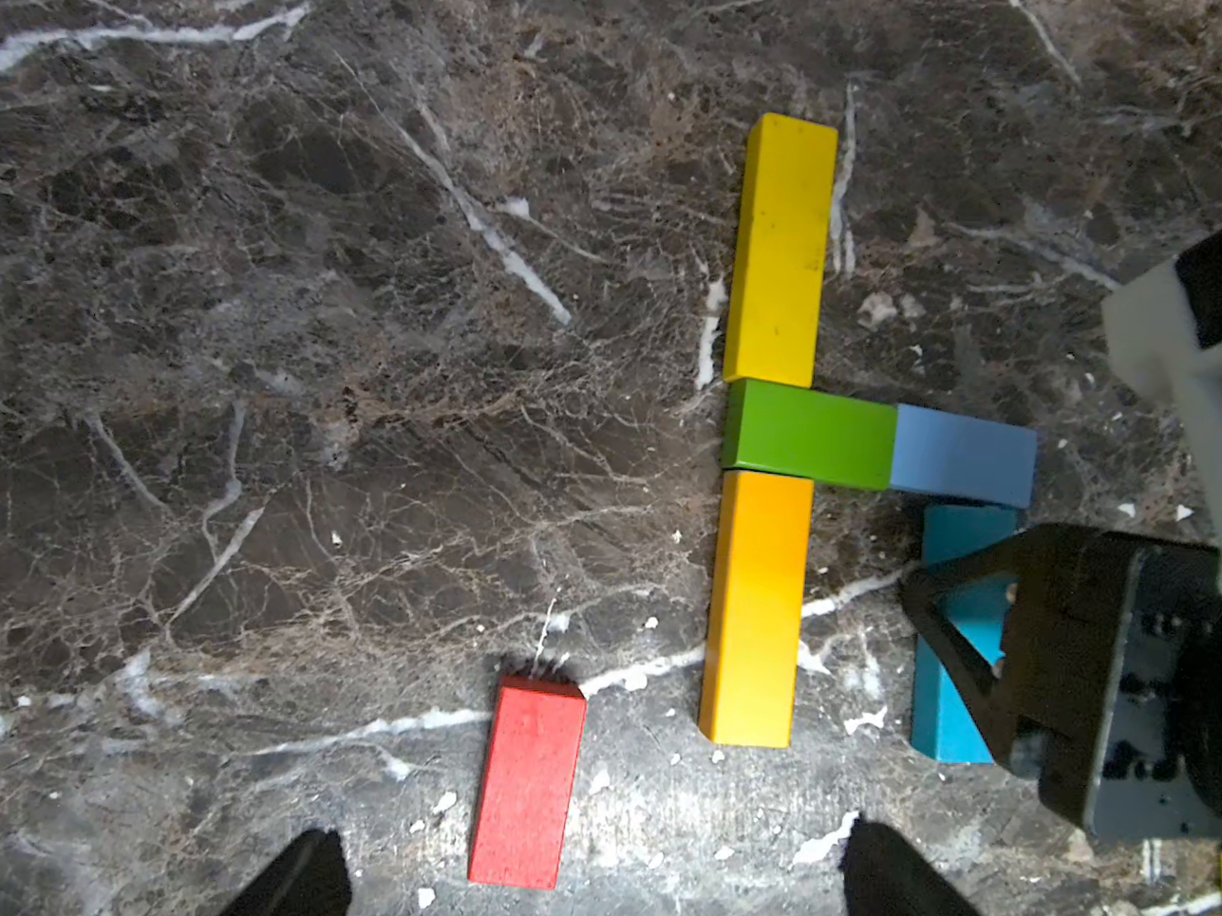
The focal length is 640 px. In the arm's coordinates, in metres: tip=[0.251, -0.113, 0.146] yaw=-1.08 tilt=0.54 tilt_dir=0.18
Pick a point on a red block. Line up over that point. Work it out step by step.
Red block: pixel (540, 715)
Where the gripper would land: (518, 661)
Gap right in the picture: about 0.006 m
Gap up in the picture: about -0.014 m
Picture right, in the arm's axes = (cos(yaw), sin(yaw)) = (cos(-1.08), sin(-1.08)) = (0.471, -0.882)
Picture up, in the arm's axes = (-sin(yaw), cos(yaw)) = (0.882, 0.471)
Move = gap right * picture right + gap up * picture up = 0.006 * (0.471, -0.882) + (-0.014) * (0.882, 0.471) = (-0.010, -0.012) m
Goal = tip + move = (0.251, -0.113) + (-0.010, -0.012) = (0.241, -0.125) m
Length of the move = sqrt((-0.010)^2 + (-0.012)^2) = 0.016 m
Lined up before moving (within 0.02 m)? 0.016 < 0.02, so yes
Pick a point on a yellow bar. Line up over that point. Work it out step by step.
Yellow bar: pixel (762, 545)
Where the gripper would land: (518, 661)
Gap right in the picture: about 0.086 m
Gap up in the picture: about 0.038 m
Picture right, in the arm's axes = (cos(yaw), sin(yaw)) = (cos(-1.08), sin(-1.08)) = (0.471, -0.882)
Picture up, in the arm's axes = (-sin(yaw), cos(yaw)) = (0.882, 0.471)
Move = gap right * picture right + gap up * picture up = 0.086 * (0.471, -0.882) + 0.038 * (0.882, 0.471) = (0.074, -0.058) m
Goal = tip + move = (0.251, -0.113) + (0.074, -0.058) = (0.325, -0.171) m
Length of the move = sqrt(0.074^2 + (-0.058)^2) = 0.094 m
Lined up before moving (within 0.02 m)? 0.094 >= 0.02, so no
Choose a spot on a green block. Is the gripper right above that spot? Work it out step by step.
Green block: pixel (794, 430)
Where the gripper would land: (518, 661)
Gap right in the picture: about 0.097 m
Gap up in the picture: about 0.076 m
Picture right, in the arm's axes = (cos(yaw), sin(yaw)) = (cos(-1.08), sin(-1.08)) = (0.471, -0.882)
Picture up, in the arm's axes = (-sin(yaw), cos(yaw)) = (0.882, 0.471)
Move = gap right * picture right + gap up * picture up = 0.097 * (0.471, -0.882) + 0.076 * (0.882, 0.471) = (0.113, -0.050) m
Goal = tip + move = (0.251, -0.113) + (0.113, -0.050) = (0.364, -0.163) m
Length of the move = sqrt(0.113^2 + (-0.050)^2) = 0.124 m
Lined up (within 0.02 m)? 0.124 >= 0.02, so no
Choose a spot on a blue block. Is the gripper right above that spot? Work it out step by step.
Blue block: pixel (958, 458)
Where the gripper would land: (518, 661)
Gap right in the picture: about 0.164 m
Gap up in the picture: about 0.068 m
Picture right, in the arm's axes = (cos(yaw), sin(yaw)) = (cos(-1.08), sin(-1.08)) = (0.471, -0.882)
Picture up, in the arm's axes = (-sin(yaw), cos(yaw)) = (0.882, 0.471)
Move = gap right * picture right + gap up * picture up = 0.164 * (0.471, -0.882) + 0.068 * (0.882, 0.471) = (0.137, -0.113) m
Goal = tip + move = (0.251, -0.113) + (0.137, -0.113) = (0.388, -0.226) m
Length of the move = sqrt(0.137^2 + (-0.113)^2) = 0.178 m
Lined up (within 0.02 m)? 0.178 >= 0.02, so no
